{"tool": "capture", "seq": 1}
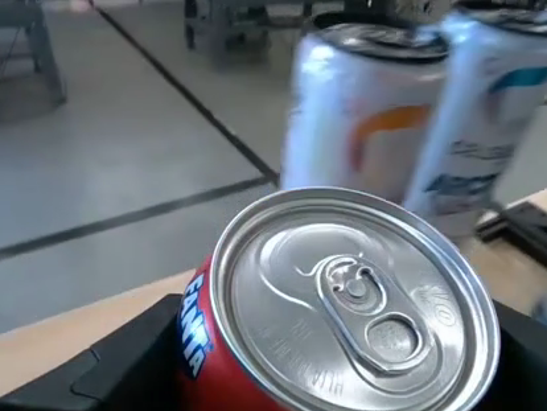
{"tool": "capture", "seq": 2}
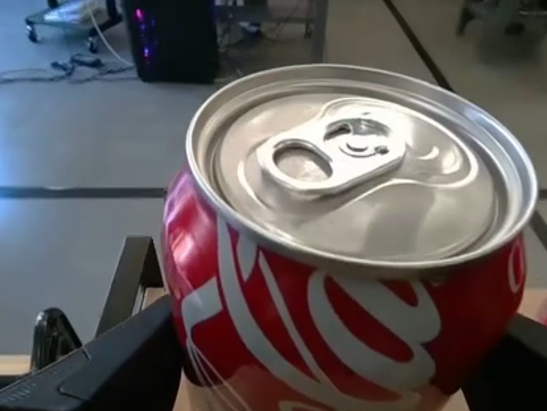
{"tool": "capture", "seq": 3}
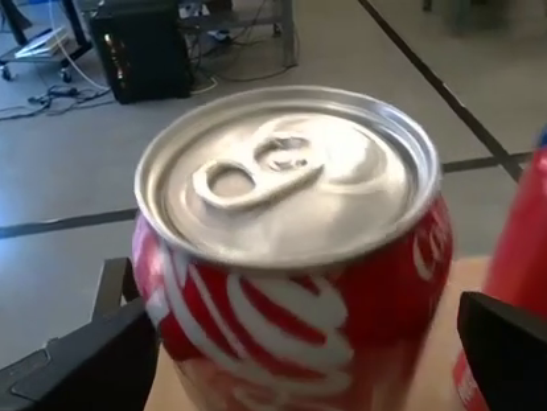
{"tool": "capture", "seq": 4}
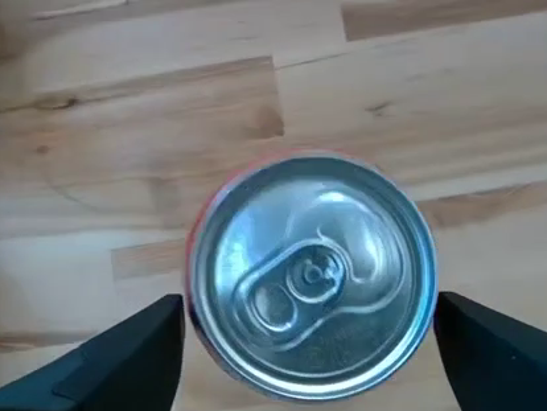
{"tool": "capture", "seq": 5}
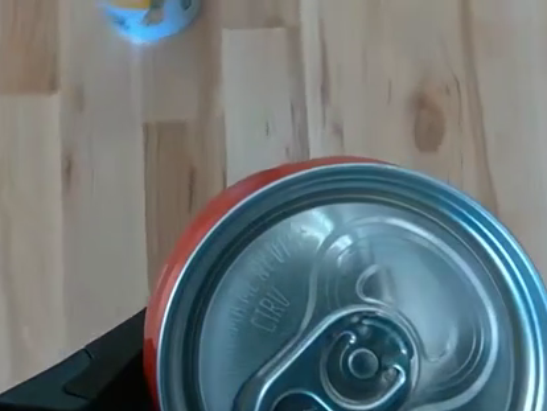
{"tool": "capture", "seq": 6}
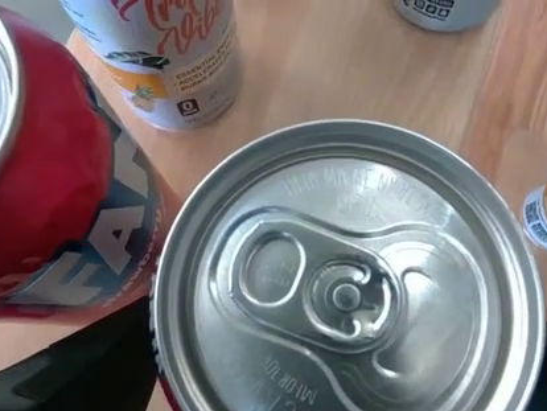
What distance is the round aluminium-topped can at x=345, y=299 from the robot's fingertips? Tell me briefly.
My estimate: 3.7 cm.

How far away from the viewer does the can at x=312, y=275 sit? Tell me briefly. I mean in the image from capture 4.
Around 10.4 cm.

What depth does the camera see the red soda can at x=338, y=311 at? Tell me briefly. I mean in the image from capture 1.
Approximately 8.0 cm.

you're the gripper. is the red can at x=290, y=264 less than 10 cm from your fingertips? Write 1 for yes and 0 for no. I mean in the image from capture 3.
1

